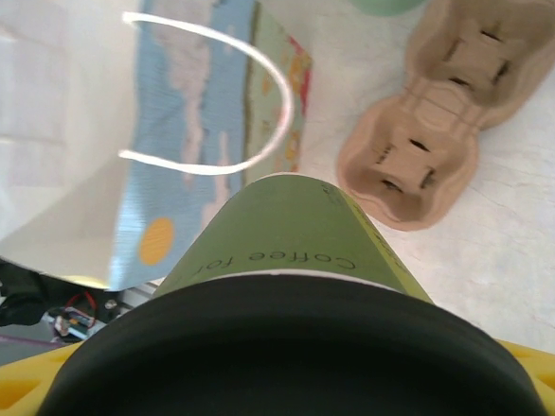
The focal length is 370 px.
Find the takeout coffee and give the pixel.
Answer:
[294, 260]

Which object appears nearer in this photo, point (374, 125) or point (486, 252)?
point (374, 125)

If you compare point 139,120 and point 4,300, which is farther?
point 4,300

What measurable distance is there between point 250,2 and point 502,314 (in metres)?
0.372

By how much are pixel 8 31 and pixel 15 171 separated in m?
0.104

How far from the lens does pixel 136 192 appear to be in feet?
0.665

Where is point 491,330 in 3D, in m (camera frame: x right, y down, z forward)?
(0.218, 0.125, 0.373)

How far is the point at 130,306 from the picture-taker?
21.31 inches

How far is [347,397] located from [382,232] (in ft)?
1.208

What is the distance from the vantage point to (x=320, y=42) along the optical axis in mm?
426

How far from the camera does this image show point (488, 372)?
0.060m

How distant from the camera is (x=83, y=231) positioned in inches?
9.70

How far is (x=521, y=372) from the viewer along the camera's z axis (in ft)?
0.217

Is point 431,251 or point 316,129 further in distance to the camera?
point 316,129

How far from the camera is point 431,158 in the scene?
33.6 centimetres

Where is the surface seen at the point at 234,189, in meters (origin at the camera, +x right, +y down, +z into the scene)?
(-0.035, -0.015, 0.307)

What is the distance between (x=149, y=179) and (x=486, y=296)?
1.131 ft

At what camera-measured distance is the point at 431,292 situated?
0.392 m
